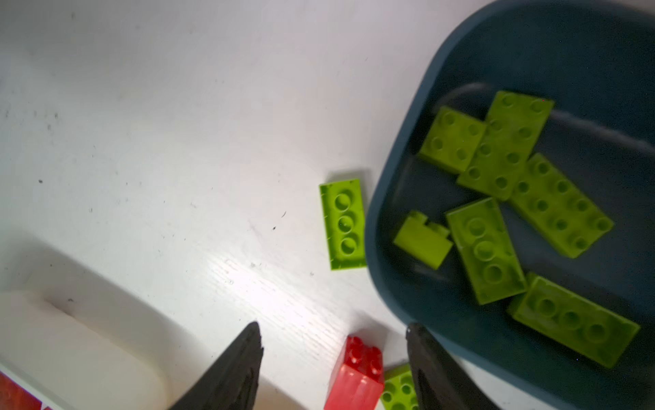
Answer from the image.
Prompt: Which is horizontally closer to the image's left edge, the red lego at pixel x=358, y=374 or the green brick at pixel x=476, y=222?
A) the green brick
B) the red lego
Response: B

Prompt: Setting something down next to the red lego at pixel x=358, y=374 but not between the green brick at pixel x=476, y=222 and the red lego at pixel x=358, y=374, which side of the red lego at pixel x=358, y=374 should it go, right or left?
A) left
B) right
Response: A

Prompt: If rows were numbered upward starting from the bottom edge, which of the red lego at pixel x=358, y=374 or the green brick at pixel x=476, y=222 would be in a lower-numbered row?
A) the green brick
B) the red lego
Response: B

